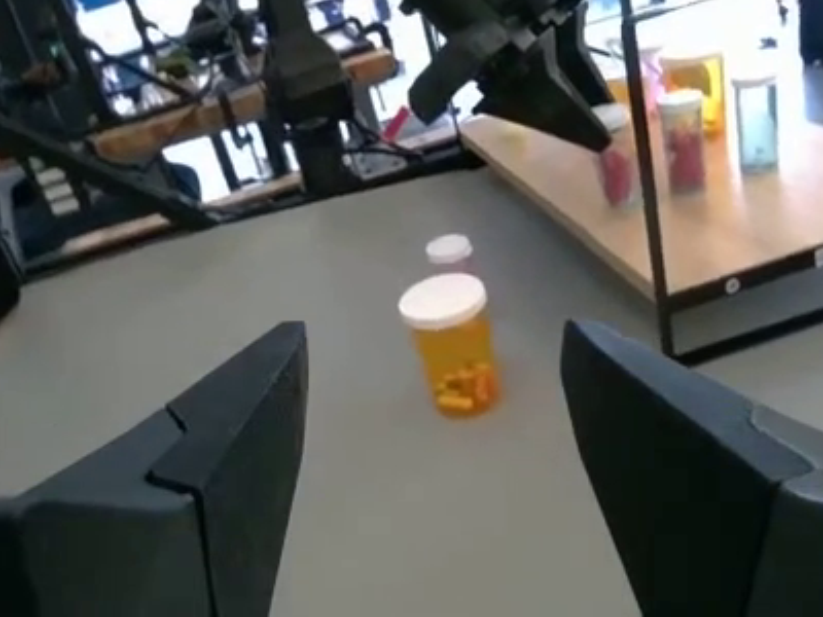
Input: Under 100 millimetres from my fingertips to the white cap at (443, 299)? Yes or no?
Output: no
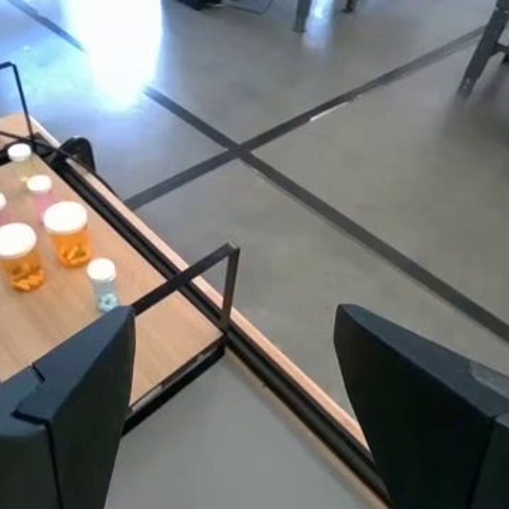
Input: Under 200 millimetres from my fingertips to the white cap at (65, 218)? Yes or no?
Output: no
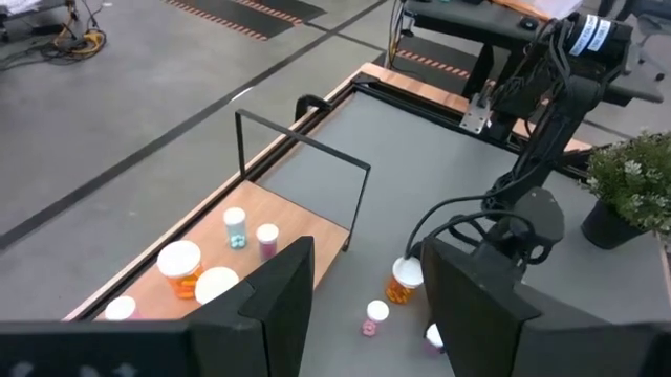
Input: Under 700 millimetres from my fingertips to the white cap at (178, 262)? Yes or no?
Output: yes
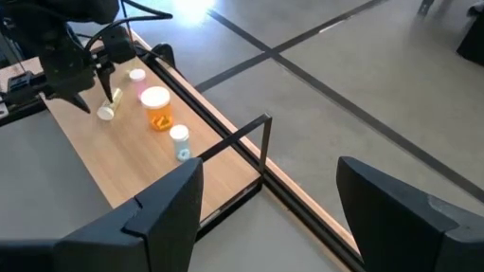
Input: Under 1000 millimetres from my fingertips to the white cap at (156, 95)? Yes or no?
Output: yes
